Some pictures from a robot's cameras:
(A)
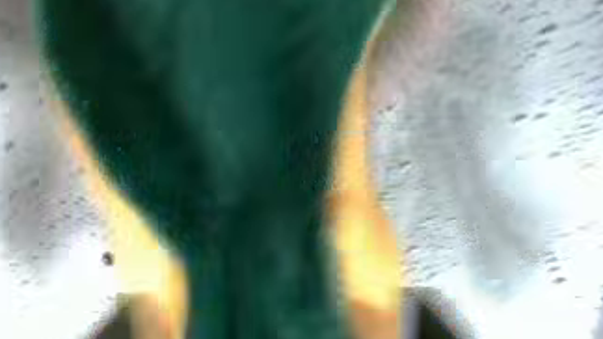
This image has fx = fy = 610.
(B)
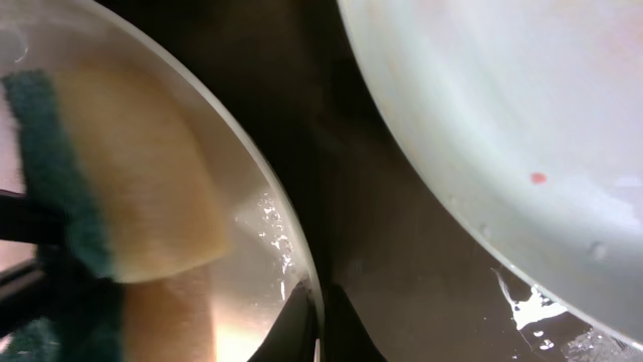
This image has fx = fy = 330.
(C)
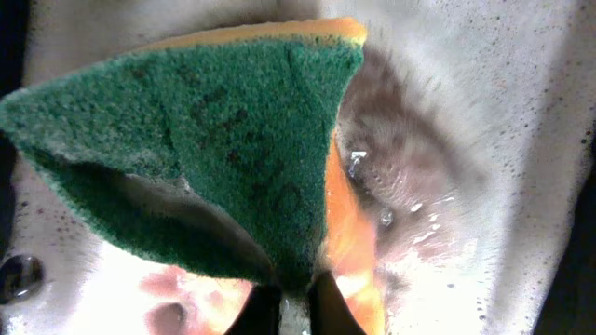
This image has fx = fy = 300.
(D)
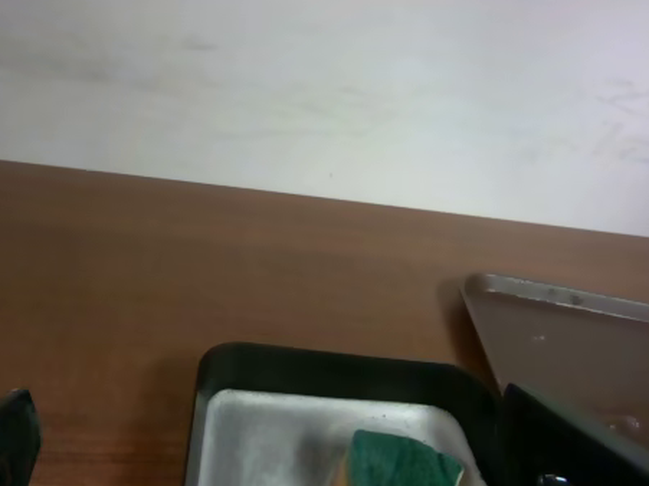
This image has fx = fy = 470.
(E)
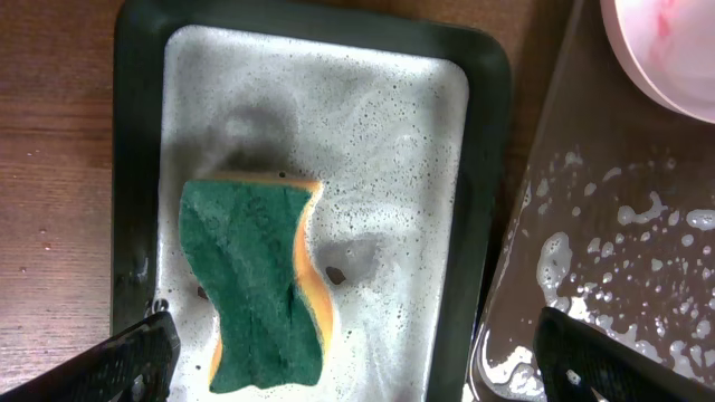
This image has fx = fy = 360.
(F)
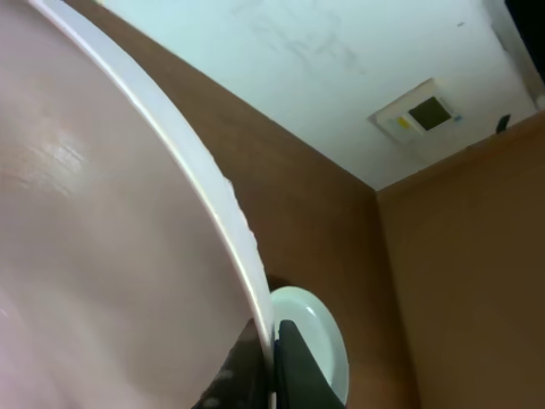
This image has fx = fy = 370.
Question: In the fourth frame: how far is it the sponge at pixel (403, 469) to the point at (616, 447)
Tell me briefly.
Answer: About 20.2 centimeters.

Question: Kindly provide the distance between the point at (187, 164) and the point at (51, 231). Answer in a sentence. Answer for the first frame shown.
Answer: That's roughly 5.0 centimeters.

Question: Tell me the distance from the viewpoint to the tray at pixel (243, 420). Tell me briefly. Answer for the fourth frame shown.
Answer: 29.1 centimeters, roughly.

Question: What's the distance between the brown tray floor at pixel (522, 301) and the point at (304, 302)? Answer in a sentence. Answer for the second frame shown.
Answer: My estimate is 6.5 centimeters.

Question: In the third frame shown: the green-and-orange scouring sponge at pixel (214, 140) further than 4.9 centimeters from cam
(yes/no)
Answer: yes

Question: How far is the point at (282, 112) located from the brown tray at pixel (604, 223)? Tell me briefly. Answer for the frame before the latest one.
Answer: Looks like 22.8 centimeters.

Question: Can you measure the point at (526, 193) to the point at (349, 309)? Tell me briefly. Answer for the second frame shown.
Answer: 5.4 centimeters

